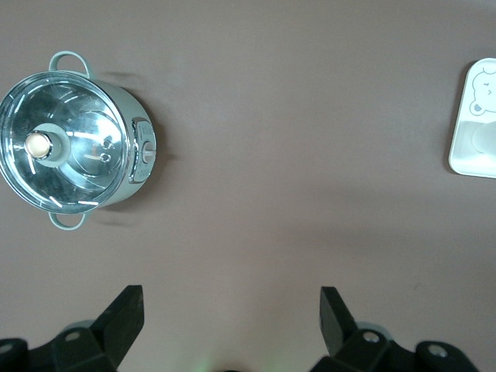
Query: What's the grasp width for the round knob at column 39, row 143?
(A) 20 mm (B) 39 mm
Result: B
